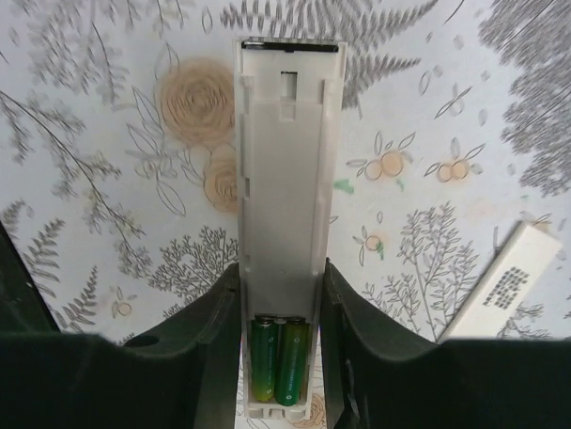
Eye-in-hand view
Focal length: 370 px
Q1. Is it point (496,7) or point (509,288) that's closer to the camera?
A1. Point (496,7).

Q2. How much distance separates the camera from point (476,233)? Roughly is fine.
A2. 20 centimetres.

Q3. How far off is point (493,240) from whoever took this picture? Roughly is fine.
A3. 20 centimetres.

